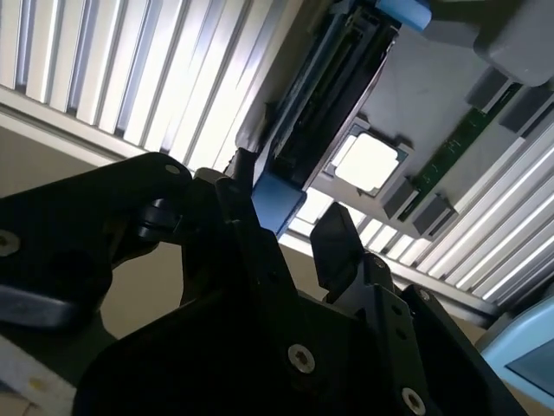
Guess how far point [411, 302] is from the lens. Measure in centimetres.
about 11.3 cm

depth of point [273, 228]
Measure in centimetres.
about 14.8 cm

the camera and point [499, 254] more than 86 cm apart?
no

